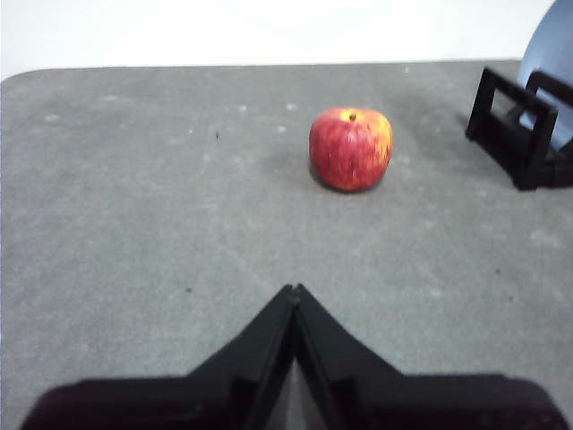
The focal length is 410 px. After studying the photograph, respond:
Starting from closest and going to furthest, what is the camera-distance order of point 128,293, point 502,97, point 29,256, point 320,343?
1. point 320,343
2. point 128,293
3. point 29,256
4. point 502,97

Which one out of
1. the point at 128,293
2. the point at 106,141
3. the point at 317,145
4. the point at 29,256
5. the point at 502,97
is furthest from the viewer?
the point at 502,97

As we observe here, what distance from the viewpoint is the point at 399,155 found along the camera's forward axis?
1.443 feet

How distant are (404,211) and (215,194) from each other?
17.1 centimetres

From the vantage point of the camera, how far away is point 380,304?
0.887ft

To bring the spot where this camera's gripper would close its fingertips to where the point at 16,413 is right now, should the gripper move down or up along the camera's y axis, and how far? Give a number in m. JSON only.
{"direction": "down", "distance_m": 0.072}

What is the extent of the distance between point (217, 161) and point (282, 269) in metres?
0.175

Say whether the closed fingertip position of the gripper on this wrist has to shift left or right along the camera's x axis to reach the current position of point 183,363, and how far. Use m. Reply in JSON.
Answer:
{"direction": "left", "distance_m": 0.064}

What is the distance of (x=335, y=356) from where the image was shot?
8.5cm

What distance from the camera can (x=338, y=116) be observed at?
0.357 m

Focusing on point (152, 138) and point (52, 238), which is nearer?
point (52, 238)

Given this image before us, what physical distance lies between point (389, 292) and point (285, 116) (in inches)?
12.42

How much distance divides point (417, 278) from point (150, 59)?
606mm

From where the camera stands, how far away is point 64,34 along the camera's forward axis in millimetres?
659

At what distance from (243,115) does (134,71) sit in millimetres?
265

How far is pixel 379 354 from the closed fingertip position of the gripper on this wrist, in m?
0.136

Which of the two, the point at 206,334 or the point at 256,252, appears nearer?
the point at 206,334

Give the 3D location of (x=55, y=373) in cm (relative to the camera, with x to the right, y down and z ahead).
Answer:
(-13.2, 8.7, 22.6)

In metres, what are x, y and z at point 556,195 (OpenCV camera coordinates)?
(0.243, -0.019, 0.378)

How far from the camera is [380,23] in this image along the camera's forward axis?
2.271 feet

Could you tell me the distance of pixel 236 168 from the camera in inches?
16.30

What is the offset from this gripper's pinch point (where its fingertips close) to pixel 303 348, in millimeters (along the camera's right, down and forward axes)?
(2, 3, -23)

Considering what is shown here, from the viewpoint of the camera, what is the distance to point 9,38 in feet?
2.142

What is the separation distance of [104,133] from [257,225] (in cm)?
26.0

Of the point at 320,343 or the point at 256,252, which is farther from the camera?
the point at 256,252

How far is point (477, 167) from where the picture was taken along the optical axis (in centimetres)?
41.8

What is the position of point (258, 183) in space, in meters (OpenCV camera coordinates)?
(-0.034, -0.031, 0.392)
